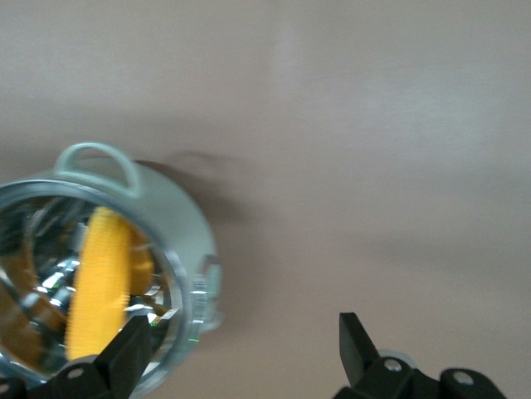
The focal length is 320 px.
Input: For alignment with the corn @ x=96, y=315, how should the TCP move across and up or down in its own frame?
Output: left: 16.1 centimetres, down: 7.5 centimetres
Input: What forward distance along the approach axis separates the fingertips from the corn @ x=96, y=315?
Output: approx. 15.3 centimetres
